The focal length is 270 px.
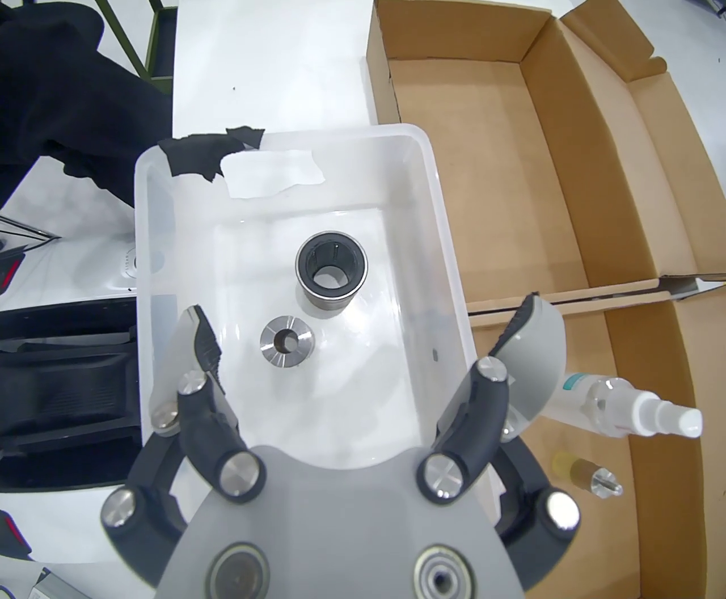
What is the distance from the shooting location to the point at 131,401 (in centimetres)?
49.7

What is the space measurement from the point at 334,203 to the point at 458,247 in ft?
0.435

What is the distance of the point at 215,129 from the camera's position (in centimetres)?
28.4

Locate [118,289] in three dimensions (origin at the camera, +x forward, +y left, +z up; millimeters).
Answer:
(451, 403, -3)

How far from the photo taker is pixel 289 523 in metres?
0.050

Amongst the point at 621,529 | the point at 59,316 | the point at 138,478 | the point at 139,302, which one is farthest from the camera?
the point at 59,316

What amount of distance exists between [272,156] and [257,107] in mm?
158

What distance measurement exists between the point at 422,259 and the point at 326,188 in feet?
0.345

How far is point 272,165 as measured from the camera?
19.7 cm

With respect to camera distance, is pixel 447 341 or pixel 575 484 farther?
pixel 575 484

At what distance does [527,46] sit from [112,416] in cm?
88.1

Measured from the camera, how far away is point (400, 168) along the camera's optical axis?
22.0 cm

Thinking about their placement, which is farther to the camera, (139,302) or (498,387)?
(139,302)

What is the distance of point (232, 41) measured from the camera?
0.308 meters

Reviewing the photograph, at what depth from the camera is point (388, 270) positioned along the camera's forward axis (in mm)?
266

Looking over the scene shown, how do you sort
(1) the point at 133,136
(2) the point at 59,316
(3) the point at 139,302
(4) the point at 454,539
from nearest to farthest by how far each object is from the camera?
(4) the point at 454,539, (3) the point at 139,302, (1) the point at 133,136, (2) the point at 59,316

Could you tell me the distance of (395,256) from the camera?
0.264 metres

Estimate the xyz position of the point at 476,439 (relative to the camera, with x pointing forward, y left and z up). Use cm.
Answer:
(6.8, -3.1, -3.9)

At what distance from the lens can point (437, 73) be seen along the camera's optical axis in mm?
314

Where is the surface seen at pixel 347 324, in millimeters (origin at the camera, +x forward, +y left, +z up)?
(254, 6, -34)

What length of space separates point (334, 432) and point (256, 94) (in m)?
0.362

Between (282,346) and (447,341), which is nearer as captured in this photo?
(447,341)
